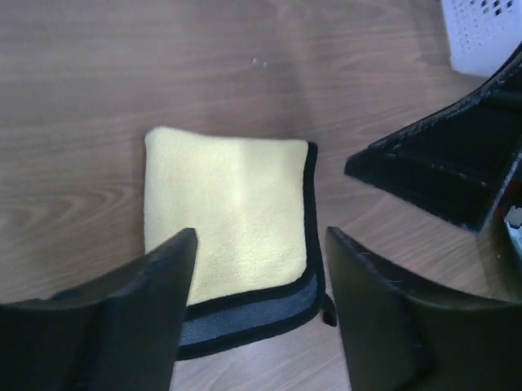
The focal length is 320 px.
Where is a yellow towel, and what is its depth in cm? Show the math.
Location: (234, 189)
Opposite edges: (144, 215), (303, 216)
Size in pixels = sqrt((303 - 144)^2 + (216 - 215)^2) = 159 px
Physical size: about 13.1 cm
Distance from the camera = focal length * physical size / size in pixels = 320 * 13.1 / 159 = 26.4 cm
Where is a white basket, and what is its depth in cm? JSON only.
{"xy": [484, 28], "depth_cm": 38.4}
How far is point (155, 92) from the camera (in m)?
0.248
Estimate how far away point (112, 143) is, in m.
0.230
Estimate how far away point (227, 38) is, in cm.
28.4
